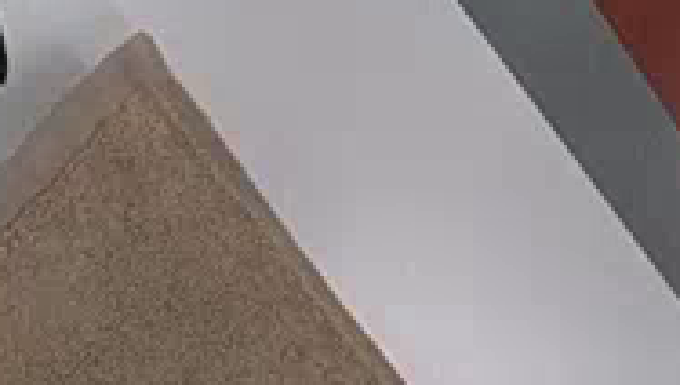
depth of the spot at (187,292)
10.4 inches

Which one is closer to the lens, the spot at (576,128) or the spot at (427,256), in this image?
the spot at (427,256)

Let me know whether the spot at (616,263) is farther from the camera than 10 inches. Reply YES or NO.
YES

Tell me how far it is between the spot at (427,256) and the spot at (387,321).
1.5 inches

Which one is more in the foreground, the spot at (387,321) or the spot at (456,157)?
the spot at (387,321)

How far is the spot at (623,212) from me, looking through this camera?
77.5 inches

